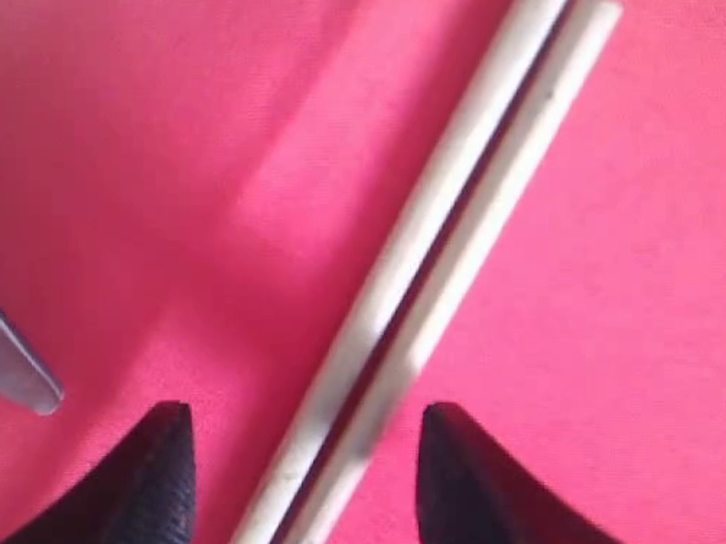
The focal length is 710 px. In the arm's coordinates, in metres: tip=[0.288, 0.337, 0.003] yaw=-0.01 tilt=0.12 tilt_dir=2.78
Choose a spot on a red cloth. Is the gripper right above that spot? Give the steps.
Red cloth: pixel (166, 140)
Going straight down, the gripper lands at: (306, 409)
Gap right in the image ≈ -0.025 m
Gap up in the image ≈ 0.048 m
Image right, in the arm's axes = (cos(yaw), sin(yaw)) = (cos(-0.01), sin(-0.01)) = (1.000, -0.010)
Image up, in the arm's axes = (-sin(yaw), cos(yaw)) = (0.010, 1.000)
Move = gap right * image right + gap up * image up = -0.025 * (1.000, -0.010) + 0.048 * (0.010, 1.000) = (-0.025, 0.048) m
Goal = tip + move = (0.288, 0.337) + (-0.025, 0.048) = (0.263, 0.385) m
Distance to move = sqrt((-0.025)^2 + 0.048^2) = 0.054 m
Lined up (within 0.02 m)? 0.054 >= 0.02, so no
